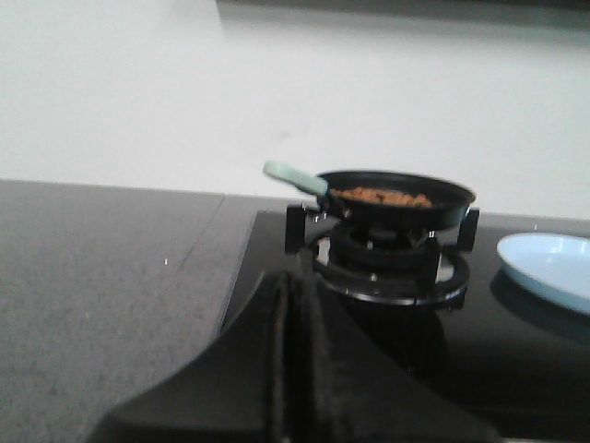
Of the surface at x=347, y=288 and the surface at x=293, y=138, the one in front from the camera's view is the surface at x=347, y=288.
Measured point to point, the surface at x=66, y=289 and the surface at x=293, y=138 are 425 mm apart.
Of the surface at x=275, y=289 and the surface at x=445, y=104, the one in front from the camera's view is the surface at x=275, y=289.
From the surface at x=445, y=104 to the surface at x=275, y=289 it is 673 mm.
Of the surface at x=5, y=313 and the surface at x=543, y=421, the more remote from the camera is the surface at x=5, y=313.
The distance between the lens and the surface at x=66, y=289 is 408 mm.
